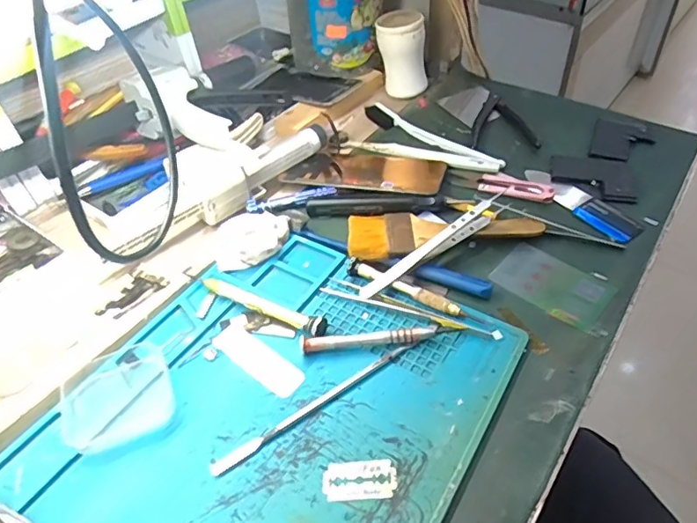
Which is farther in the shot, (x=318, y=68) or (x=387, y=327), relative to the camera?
(x=318, y=68)

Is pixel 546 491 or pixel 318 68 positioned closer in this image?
pixel 546 491

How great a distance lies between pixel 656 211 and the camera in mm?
438

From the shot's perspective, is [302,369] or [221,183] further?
[221,183]

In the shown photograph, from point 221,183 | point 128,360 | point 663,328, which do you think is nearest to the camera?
point 128,360

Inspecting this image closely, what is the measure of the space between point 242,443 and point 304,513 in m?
0.06

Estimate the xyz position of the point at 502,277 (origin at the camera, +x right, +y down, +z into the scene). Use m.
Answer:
(0.123, 0.013, 0.406)

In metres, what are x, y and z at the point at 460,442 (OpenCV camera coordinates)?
(0.069, 0.110, 0.314)

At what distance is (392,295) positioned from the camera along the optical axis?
397 mm

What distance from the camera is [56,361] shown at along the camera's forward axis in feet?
1.29

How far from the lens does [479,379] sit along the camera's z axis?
1.127 feet

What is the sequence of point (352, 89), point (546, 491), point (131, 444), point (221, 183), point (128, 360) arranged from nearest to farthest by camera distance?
point (546, 491)
point (131, 444)
point (128, 360)
point (221, 183)
point (352, 89)

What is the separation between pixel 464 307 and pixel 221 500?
0.20 meters

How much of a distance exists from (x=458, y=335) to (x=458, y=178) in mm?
189

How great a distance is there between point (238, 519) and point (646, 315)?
1.44m

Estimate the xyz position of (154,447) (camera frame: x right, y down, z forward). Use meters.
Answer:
(-0.118, 0.114, 0.331)

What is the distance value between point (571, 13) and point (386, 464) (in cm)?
113.4

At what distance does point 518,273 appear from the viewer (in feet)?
1.34

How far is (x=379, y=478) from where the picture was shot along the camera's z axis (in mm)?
304

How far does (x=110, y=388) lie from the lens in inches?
14.15

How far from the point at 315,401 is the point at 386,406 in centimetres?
4.7

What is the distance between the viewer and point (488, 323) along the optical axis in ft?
1.22

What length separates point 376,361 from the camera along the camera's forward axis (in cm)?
36.0
